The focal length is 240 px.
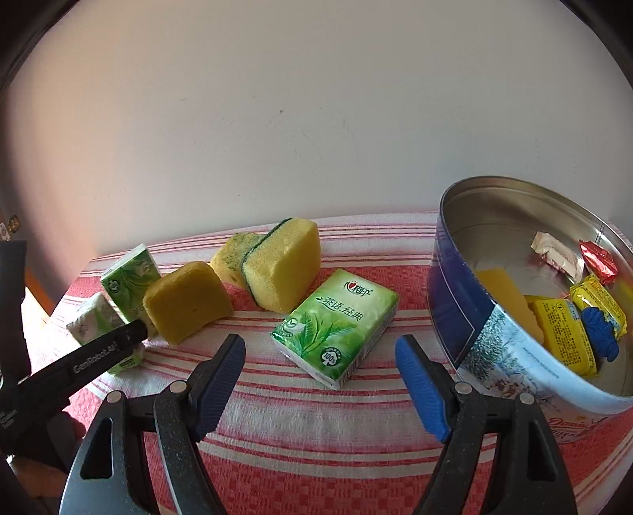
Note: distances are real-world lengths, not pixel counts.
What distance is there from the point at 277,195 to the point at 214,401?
0.870 feet

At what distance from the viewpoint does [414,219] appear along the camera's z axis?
25.6 cm

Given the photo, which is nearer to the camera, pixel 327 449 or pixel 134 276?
pixel 327 449

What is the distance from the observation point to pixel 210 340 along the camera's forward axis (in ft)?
0.549

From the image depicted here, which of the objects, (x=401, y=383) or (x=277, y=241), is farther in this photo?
(x=277, y=241)

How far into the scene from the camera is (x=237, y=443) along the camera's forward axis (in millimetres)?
107

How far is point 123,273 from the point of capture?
14.6 cm

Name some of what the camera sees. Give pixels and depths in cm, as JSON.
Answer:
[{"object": "flat green tissue pack", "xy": [336, 327], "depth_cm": 13.2}, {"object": "cookie tin", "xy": [475, 317], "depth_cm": 10.2}]

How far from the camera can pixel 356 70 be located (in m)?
0.192

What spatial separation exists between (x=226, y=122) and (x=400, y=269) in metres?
0.252

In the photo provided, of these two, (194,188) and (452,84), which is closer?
(452,84)

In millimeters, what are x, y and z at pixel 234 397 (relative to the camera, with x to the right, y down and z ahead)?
(-51, 77, 131)

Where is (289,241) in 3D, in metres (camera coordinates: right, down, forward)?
(-0.020, -0.022, 0.171)

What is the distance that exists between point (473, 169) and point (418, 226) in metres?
0.127

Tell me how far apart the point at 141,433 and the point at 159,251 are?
30.0 centimetres

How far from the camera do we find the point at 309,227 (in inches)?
7.18

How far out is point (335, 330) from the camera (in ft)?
0.429

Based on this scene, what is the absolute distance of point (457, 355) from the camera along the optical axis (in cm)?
12.1
